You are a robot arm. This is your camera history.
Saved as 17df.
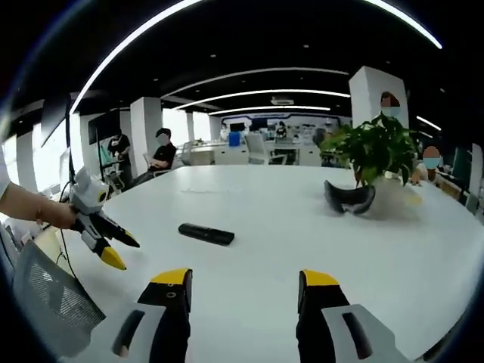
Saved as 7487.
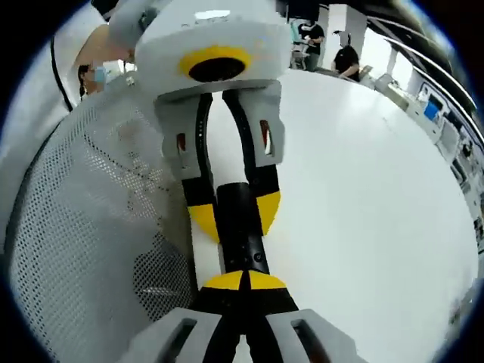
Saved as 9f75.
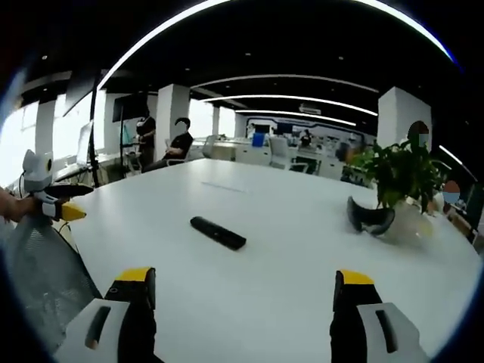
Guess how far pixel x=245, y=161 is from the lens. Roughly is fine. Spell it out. two hundred seventy-nine centimetres
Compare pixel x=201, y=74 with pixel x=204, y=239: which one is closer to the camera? pixel x=204, y=239
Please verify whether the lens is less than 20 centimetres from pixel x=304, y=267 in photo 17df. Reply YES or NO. NO
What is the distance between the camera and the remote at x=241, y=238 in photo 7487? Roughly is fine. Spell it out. fourteen centimetres
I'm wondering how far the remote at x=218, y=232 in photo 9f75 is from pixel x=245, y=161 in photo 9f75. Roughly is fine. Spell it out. two hundred fifty-four centimetres
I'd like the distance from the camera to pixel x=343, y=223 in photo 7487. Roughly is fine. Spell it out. sixteen centimetres
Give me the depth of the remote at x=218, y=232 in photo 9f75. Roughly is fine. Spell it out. thirty-four centimetres
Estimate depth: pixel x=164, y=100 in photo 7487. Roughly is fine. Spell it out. nine centimetres
